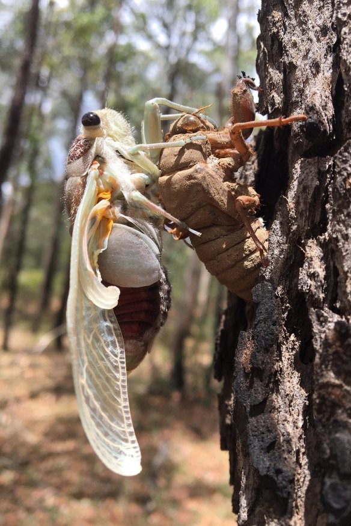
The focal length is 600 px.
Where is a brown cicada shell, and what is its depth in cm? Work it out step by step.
Pixel: (218, 191)
Edges: (231, 290), (240, 77)
Size in the image = sqrt((240 - 231)**2 + (290 - 77)**2) = 213 px
Actual size ~ 3.8 cm
Depth = focal length * actual size / size in the image = 600 * 3.8 / 213 = 10.7 cm
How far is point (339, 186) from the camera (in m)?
0.089
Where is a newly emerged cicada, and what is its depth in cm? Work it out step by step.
Pixel: (116, 270)
Edges: (107, 465), (119, 113)
Size in the image = sqrt((119 - 107)**2 + (465 - 113)**2) = 352 px
Actual size ~ 6.5 cm
Depth = focal length * actual size / size in the image = 600 * 6.5 / 352 = 11.1 cm
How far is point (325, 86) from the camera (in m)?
0.094
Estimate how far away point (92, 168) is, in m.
0.117
